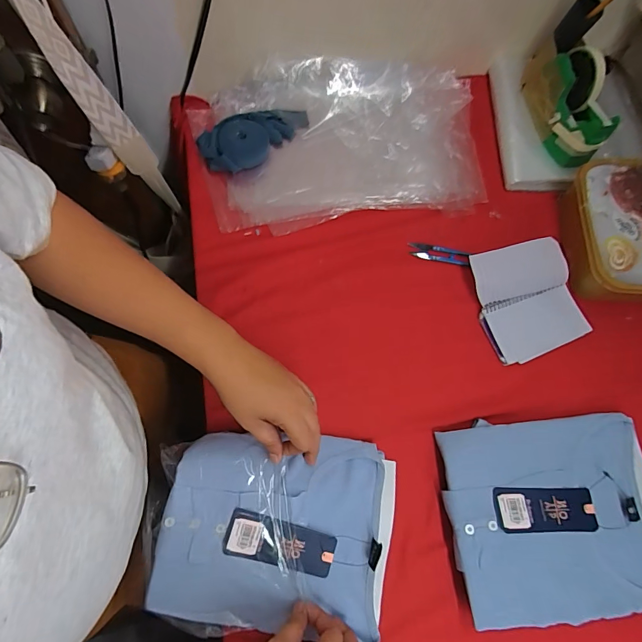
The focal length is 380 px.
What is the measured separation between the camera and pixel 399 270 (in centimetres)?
55.8

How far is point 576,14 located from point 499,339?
0.47 metres

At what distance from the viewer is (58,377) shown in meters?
0.23

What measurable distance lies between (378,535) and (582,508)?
24.7cm

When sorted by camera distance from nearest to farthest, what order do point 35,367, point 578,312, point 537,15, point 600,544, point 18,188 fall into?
point 35,367 → point 18,188 → point 600,544 → point 578,312 → point 537,15

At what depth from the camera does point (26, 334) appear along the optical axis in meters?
0.22

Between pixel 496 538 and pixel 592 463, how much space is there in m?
0.16

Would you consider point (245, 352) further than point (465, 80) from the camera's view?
No

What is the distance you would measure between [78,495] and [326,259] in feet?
1.31

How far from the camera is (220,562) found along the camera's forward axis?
0.41m

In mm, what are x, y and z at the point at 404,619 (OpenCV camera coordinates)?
(95, 342, 434)

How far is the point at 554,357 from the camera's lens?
0.52m

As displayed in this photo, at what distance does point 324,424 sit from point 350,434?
36 mm

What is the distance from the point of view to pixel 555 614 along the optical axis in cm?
40.6

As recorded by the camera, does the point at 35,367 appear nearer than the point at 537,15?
Yes

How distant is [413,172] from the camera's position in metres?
0.60

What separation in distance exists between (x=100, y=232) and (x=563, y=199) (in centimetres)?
63.9

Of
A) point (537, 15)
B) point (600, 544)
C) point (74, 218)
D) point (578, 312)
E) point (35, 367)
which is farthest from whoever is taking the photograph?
point (537, 15)

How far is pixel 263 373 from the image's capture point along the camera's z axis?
15.43 inches

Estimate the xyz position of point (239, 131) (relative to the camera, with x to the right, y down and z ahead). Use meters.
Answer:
(-0.126, -0.294, 0.586)

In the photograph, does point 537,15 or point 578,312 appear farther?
point 537,15

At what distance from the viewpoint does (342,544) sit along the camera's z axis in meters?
0.43

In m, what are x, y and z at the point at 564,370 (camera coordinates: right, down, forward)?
(0.334, 0.068, 0.519)
